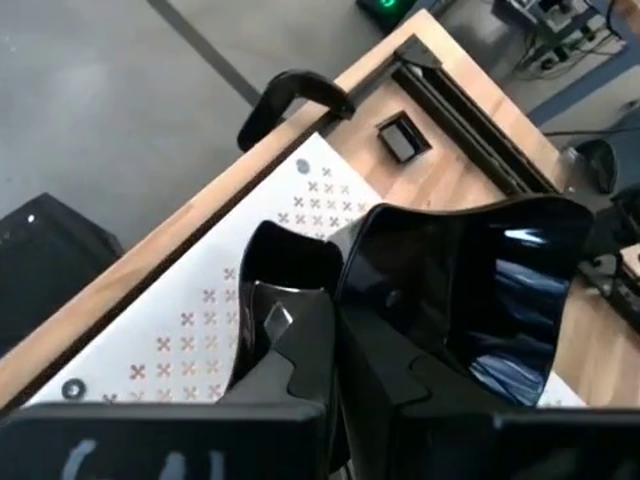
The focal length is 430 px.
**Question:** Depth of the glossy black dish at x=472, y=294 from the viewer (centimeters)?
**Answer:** about 14 centimeters

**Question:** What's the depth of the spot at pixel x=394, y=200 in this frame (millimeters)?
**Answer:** about 502 millimeters

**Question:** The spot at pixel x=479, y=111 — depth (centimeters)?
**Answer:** about 60 centimeters

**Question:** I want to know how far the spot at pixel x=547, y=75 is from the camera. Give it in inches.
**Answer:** about 89 inches

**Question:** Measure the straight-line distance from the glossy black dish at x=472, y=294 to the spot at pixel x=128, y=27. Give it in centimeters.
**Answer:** about 154 centimeters

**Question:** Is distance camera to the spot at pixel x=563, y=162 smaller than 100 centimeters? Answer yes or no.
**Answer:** yes

